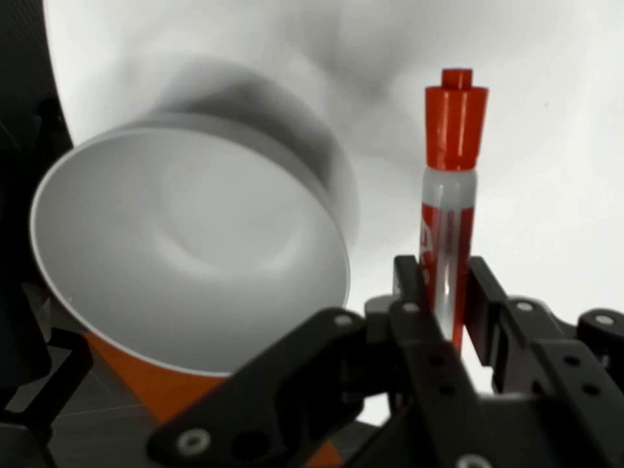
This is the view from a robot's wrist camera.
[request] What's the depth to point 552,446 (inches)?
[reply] 3.2 inches.
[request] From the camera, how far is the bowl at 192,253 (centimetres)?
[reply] 33.6 centimetres.
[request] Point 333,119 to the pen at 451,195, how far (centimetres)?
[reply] 15.4 centimetres.
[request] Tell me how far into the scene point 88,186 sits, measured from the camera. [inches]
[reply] 10.6 inches.
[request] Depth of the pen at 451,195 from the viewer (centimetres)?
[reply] 13.8 centimetres.
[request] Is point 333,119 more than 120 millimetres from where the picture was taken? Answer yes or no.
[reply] Yes.
